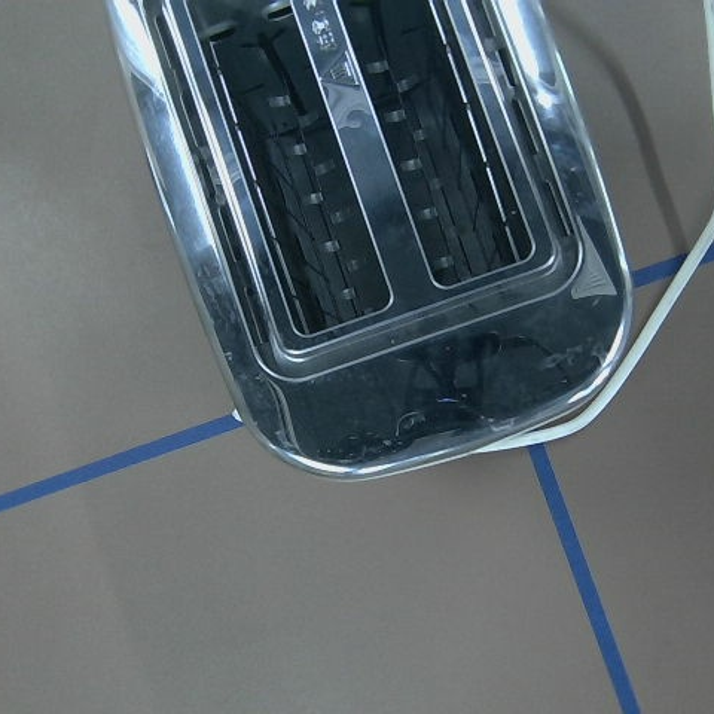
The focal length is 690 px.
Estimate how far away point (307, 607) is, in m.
0.432
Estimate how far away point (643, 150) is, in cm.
42.4
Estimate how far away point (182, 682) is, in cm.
43.8
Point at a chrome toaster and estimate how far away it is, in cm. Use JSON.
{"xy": [377, 171], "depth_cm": 25.3}
